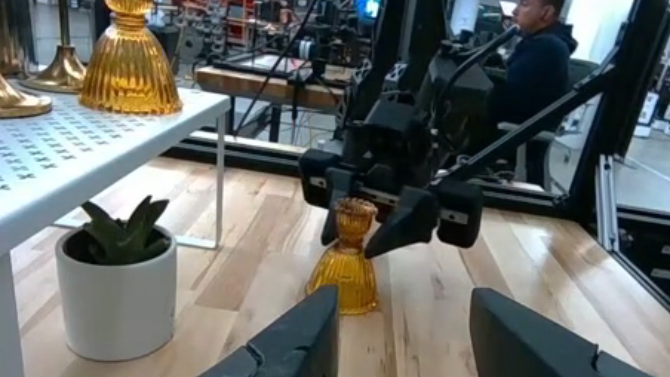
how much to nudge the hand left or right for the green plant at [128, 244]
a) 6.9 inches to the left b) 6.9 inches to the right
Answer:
a
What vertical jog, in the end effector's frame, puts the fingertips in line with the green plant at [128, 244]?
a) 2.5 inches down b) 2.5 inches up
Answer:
a
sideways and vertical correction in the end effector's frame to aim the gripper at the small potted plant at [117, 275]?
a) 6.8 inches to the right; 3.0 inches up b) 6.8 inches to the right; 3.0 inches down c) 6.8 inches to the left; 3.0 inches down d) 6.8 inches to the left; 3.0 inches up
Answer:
c
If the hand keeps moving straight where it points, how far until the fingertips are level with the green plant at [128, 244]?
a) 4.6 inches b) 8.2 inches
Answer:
b
